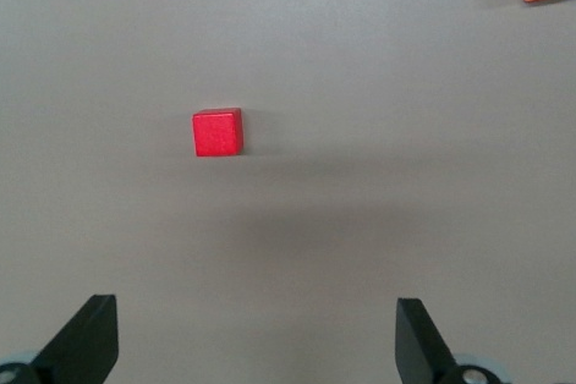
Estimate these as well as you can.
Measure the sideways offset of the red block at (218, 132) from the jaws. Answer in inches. 2.8 inches to the left.
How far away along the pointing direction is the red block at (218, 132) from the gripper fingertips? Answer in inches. 14.9 inches.
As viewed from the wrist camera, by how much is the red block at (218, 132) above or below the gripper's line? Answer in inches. 1.0 inches up.
